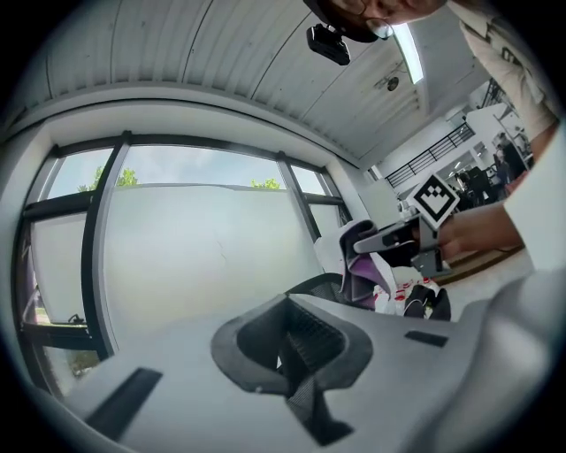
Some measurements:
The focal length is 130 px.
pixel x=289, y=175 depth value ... 1.55 meters
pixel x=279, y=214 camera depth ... 1.31 meters
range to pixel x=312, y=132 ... 1.67 meters
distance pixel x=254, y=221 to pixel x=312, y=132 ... 1.58 meters
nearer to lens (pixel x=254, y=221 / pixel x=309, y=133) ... Pixel x=254, y=221
